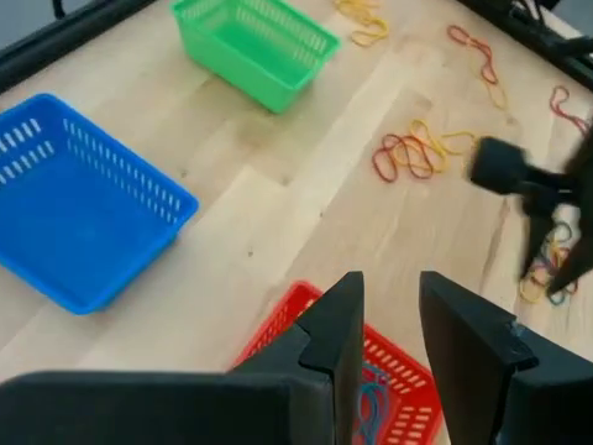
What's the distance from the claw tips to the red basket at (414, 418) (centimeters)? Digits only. 26
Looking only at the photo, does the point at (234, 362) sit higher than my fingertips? no
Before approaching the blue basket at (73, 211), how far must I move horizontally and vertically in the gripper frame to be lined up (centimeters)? 24 to the left; 5 down
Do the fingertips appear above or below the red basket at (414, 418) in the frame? above
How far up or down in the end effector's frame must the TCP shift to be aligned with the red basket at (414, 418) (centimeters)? 20 down
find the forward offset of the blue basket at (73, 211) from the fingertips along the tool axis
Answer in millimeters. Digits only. 216
